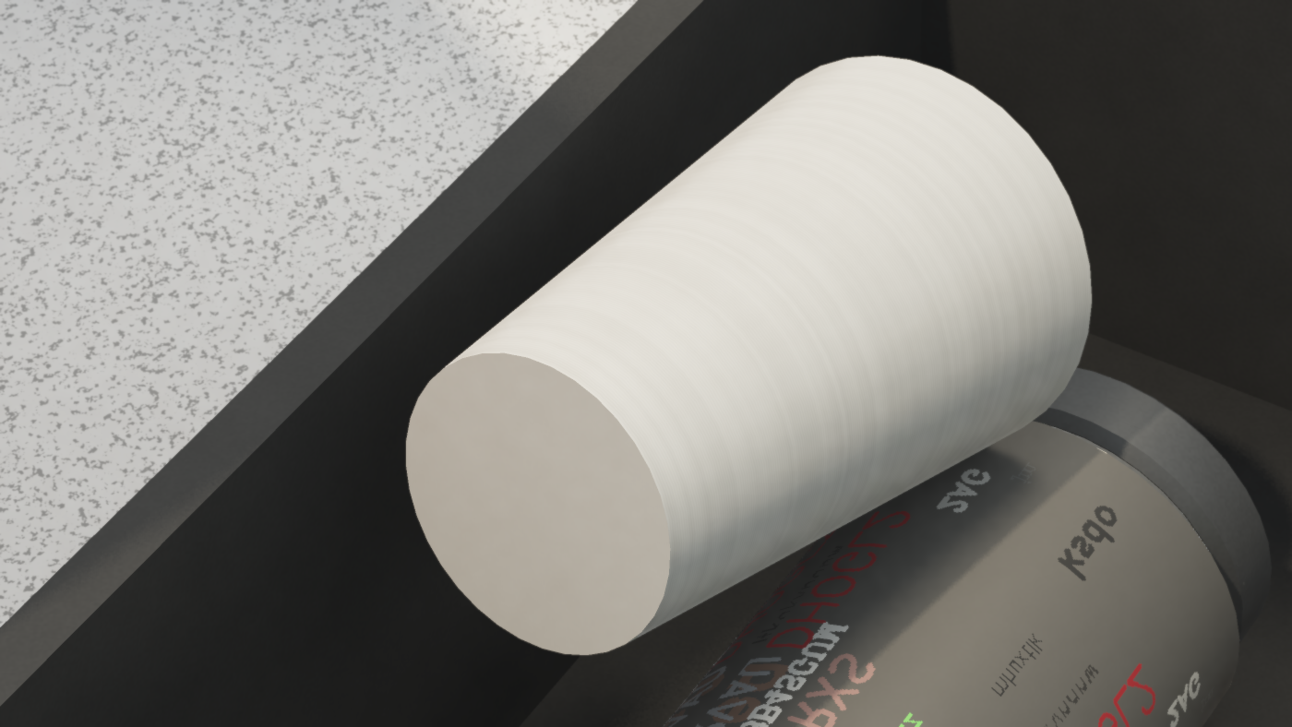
camera to the spot at pixel (563, 259) distance pls
Use centimetres. Tell me briefly.
Estimated at 61.3cm.
From where the camera is, is the spot at pixel (1154, 378) the more distant one compared to the cup seen at (755, 357)?
Yes.
I need to know which of the spot at pixel (247, 346) and the spot at pixel (1001, 657) is farther from the camera. Tell me briefly.
The spot at pixel (247, 346) is the more distant one.
What distance separates the jar seen at (1018, 589) from the camera (centimetres)? Tell me briefly.
It's about 59.0cm away.
Tell me the distance from the camera to the spot at pixel (677, 469). Use centimetres. Tell me briefly.
The spot at pixel (677, 469) sits about 52.2cm away.
Depth reading at the spot at pixel (287, 608) (centimetres)? Tell me briefly.
About 57.4cm.
Compute the norm of the vector from the spot at pixel (247, 346) to the cup seen at (755, 357). Use centimetres. Tell me briefly.
Around 22.7cm, point to point.
